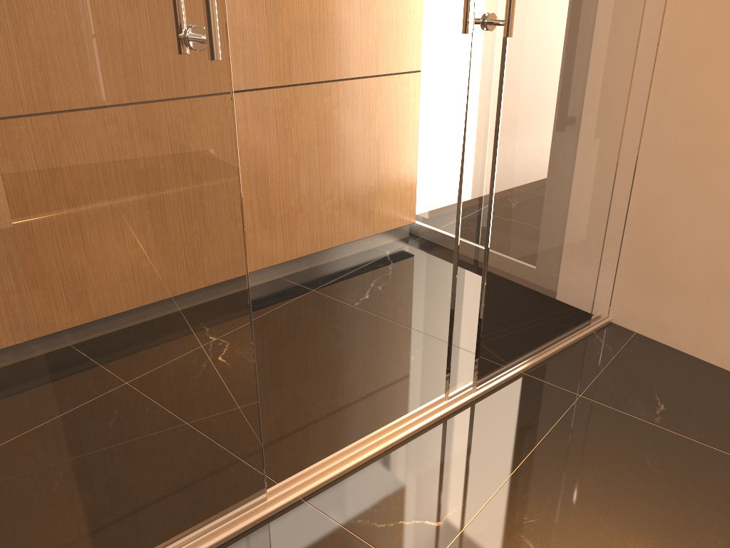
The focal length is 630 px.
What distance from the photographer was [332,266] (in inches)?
130

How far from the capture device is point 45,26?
1065 millimetres

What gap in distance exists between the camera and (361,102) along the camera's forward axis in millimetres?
3082

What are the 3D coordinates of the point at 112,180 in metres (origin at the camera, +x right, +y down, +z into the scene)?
(-0.49, -0.18, 1.22)

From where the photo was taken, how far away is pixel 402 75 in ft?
10.5

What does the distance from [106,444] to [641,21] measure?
6.92 ft

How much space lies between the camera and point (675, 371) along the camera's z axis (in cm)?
242

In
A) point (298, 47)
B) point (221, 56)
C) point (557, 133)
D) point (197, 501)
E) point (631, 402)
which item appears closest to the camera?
point (221, 56)

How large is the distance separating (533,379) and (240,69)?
1.71m

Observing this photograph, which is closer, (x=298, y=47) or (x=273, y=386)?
(x=273, y=386)

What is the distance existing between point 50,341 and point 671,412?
1.96m

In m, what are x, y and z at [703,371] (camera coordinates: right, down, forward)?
(1.29, 0.37, 2.42)

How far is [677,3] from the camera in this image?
2215 millimetres

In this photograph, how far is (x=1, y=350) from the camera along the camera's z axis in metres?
1.19

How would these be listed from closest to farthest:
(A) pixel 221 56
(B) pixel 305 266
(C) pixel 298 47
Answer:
(A) pixel 221 56 < (C) pixel 298 47 < (B) pixel 305 266

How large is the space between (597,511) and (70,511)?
53.9 inches

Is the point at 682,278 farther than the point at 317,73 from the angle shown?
No

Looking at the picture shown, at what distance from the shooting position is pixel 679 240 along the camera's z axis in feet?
7.99

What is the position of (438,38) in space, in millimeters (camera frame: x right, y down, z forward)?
(372, -1184, 3187)

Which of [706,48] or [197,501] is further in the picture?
[706,48]

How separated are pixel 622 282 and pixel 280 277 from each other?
1.60 meters

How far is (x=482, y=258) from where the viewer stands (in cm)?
208

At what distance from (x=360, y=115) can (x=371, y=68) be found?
0.74 ft
